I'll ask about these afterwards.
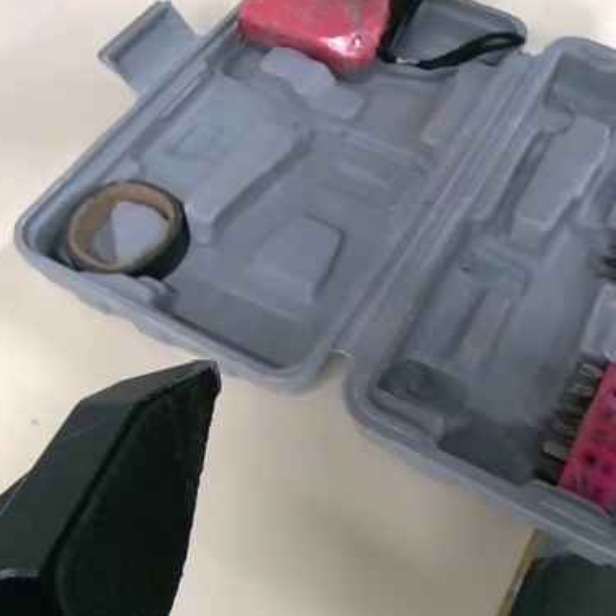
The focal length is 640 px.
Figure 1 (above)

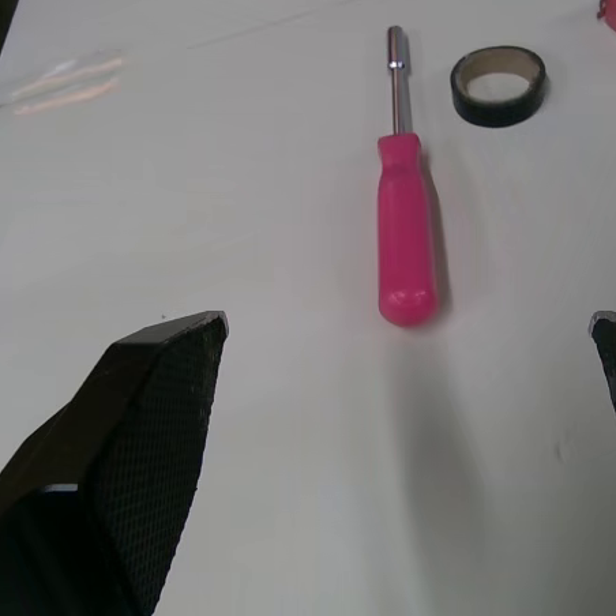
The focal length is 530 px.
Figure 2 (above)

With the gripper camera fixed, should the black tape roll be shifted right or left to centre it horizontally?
Left
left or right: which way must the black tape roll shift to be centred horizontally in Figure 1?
Right
